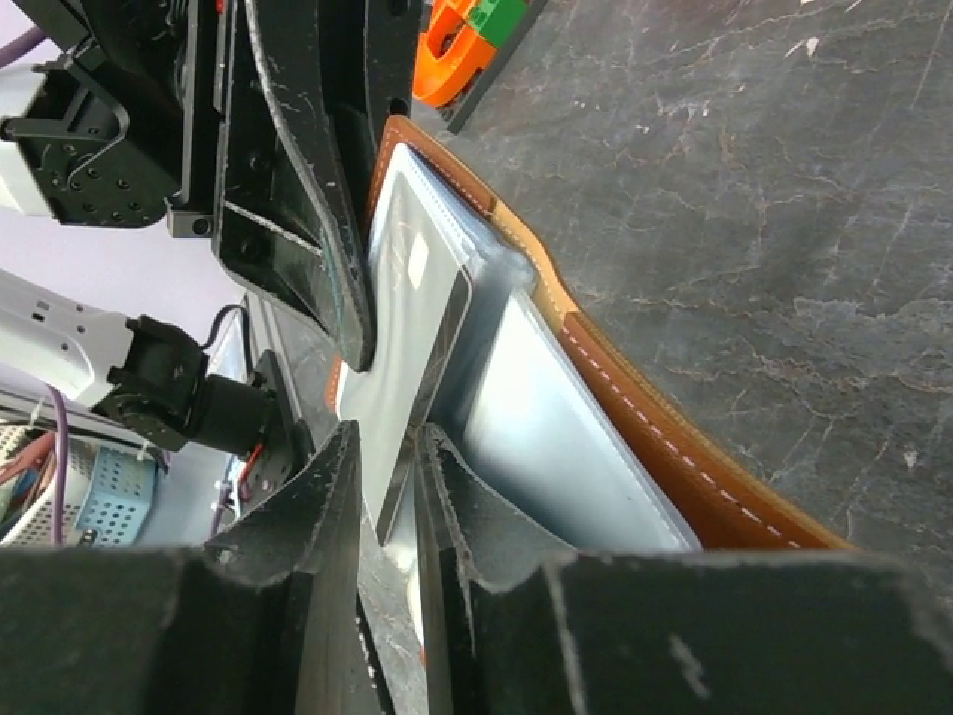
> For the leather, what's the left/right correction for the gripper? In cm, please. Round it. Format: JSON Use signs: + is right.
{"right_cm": 5}
